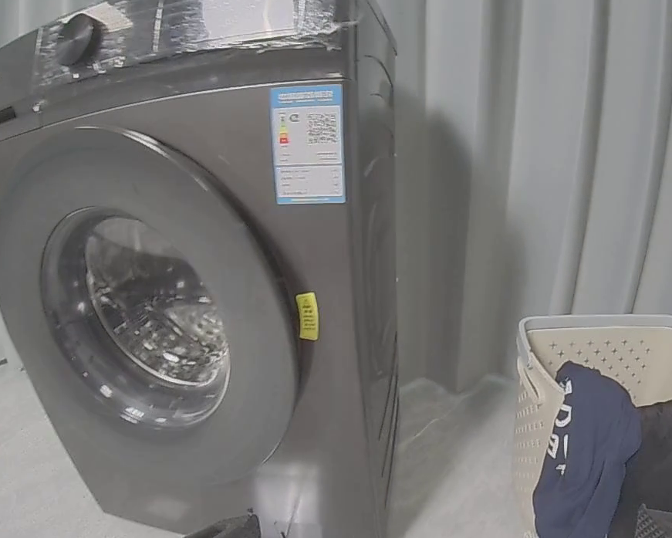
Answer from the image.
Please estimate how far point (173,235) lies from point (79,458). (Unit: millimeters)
546

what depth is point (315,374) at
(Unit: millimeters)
465

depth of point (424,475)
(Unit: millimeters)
768

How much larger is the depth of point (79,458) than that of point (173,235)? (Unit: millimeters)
244

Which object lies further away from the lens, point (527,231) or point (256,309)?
point (527,231)

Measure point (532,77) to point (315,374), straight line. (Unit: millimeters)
804

